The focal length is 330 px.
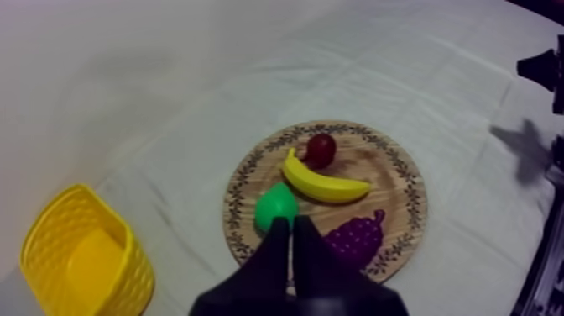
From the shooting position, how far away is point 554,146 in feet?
1.574

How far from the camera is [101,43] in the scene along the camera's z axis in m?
0.528

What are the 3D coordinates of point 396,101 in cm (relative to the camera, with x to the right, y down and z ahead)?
(23.9, -12.4, 64.1)

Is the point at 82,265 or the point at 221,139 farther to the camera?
the point at 221,139

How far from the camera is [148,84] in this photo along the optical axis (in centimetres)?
64.2

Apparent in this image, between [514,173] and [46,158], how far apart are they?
0.905 meters

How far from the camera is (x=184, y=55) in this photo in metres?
0.674

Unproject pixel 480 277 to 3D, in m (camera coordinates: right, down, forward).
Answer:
(0.293, 0.173, 0.391)

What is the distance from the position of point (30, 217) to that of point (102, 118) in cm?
27.4

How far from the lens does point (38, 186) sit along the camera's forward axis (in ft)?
1.746

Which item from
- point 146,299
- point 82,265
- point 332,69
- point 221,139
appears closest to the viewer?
point 146,299

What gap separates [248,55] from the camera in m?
0.799

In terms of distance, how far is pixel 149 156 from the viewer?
0.650 meters

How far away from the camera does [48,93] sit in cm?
48.8

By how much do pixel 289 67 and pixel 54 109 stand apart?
0.539 metres

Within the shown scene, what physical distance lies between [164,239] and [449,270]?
0.463 metres

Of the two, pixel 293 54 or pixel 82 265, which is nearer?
pixel 82 265

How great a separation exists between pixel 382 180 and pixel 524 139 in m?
0.336

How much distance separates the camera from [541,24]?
788 mm

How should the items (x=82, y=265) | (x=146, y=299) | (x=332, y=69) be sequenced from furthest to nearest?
1. (x=332, y=69)
2. (x=82, y=265)
3. (x=146, y=299)

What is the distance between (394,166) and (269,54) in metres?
0.464

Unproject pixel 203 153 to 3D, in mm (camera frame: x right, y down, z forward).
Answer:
(-155, -14, 633)

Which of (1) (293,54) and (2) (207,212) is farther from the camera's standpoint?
(1) (293,54)
